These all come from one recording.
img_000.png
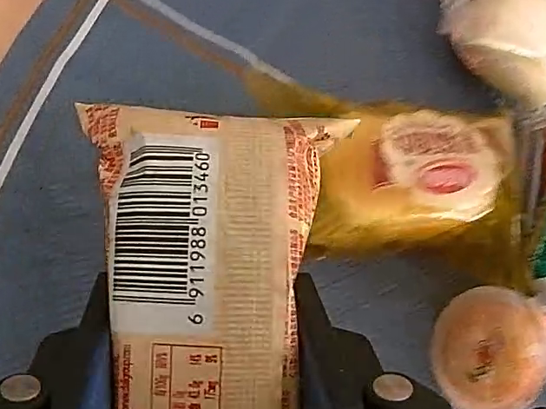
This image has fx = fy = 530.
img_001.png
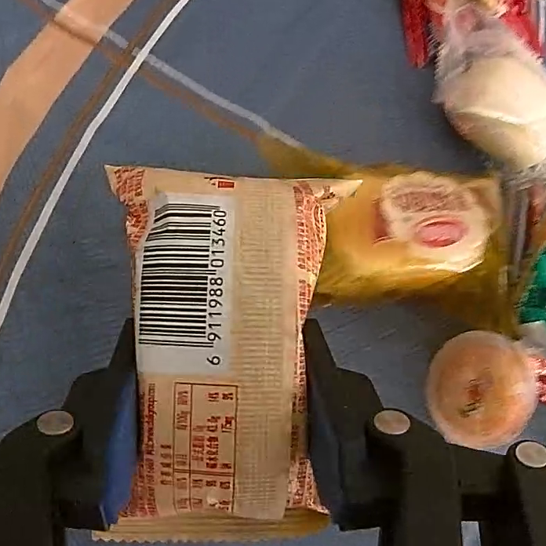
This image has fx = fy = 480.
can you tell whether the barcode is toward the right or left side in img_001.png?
left
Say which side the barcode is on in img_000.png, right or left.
left
